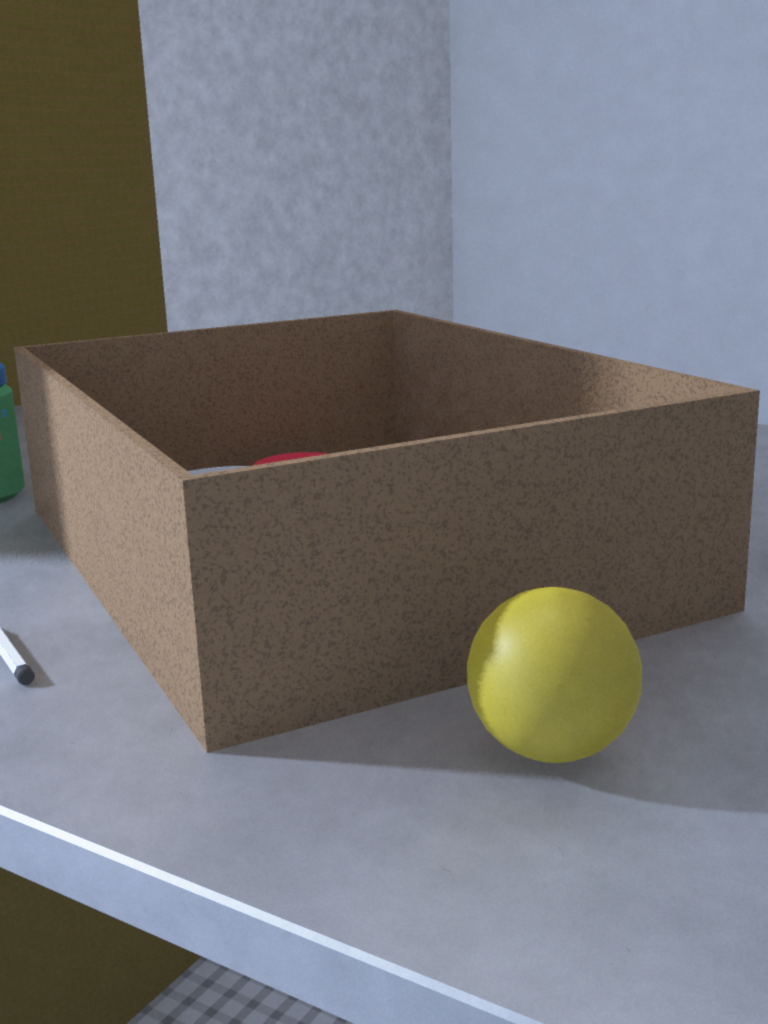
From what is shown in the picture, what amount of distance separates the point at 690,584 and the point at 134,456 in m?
0.287

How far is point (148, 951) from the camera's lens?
1.486m

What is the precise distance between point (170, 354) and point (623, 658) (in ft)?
1.633

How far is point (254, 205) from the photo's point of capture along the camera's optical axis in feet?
14.913

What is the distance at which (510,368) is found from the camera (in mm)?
755

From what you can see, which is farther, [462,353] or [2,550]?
[462,353]

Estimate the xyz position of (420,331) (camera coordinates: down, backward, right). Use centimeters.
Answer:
(-13.9, -86.1, 2.8)

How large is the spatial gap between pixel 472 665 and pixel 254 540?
0.102 metres

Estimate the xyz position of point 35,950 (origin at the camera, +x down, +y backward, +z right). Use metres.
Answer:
(0.515, -1.310, -0.409)

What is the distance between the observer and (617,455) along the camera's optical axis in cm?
53.1

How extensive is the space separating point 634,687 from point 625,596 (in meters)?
0.128

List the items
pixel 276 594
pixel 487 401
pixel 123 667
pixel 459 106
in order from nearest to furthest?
1. pixel 276 594
2. pixel 123 667
3. pixel 487 401
4. pixel 459 106

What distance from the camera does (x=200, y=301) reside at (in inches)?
176.12

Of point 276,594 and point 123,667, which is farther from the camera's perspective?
point 123,667

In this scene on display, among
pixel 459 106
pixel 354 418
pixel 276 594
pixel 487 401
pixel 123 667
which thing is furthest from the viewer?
pixel 459 106

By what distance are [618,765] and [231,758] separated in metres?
0.160

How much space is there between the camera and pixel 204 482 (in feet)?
1.445

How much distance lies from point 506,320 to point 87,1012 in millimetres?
4158

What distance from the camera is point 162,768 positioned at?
0.462 m

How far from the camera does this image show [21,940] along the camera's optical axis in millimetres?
1289

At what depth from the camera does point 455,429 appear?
83.7 cm

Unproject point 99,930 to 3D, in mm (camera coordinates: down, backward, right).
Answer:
(525, -1399, -357)

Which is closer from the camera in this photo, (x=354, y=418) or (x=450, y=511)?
(x=450, y=511)
